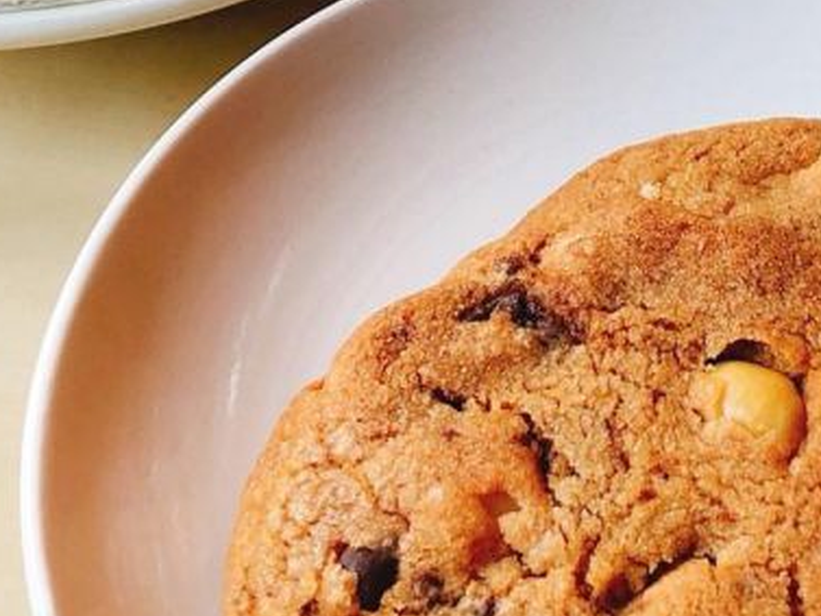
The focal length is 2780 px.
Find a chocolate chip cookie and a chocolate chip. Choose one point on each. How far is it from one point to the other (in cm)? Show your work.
Chocolate chip cookie: pixel (623, 567), depth ≈ 29.8 cm
Chocolate chip: pixel (519, 314), depth ≈ 31.8 cm
Gap in the image plane ≈ 2.8 cm
Depth gap = 31.8 - 29.8 = 2.0 cm
Straight-line distance = √(gap in the image plane² + depth gap²) = √(2.8² + 2.0²) = 3.4 cm
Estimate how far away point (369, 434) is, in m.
0.310
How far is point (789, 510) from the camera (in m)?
0.299
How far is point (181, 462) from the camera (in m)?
0.327
